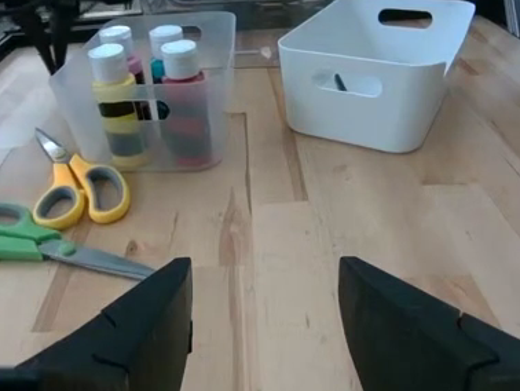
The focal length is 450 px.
Which of the yellow scissors located at (80,176) or the green-handled scissors located at (17,240) has the larger y coordinate if y increases downward in the image?
the green-handled scissors
In an upside-down mirrored copy of this picture, flipped only top to bottom, which half holds the green-handled scissors located at (17,240): right or left?
left
